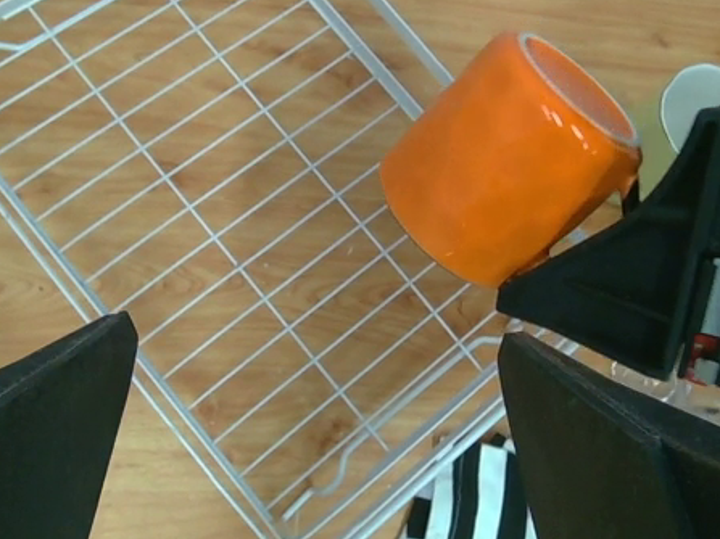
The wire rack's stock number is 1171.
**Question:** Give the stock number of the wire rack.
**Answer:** 1171

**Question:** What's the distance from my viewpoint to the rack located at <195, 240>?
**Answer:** 459 millimetres

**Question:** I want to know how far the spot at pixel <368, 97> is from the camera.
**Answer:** 508 millimetres

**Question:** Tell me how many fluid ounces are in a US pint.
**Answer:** There are 16 US fluid ounces in a US pint.

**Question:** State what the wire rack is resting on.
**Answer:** The wire rack is on a wood-grain surface.

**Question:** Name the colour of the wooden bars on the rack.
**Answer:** The bars are wire, and white.

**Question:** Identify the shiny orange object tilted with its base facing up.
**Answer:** A mug

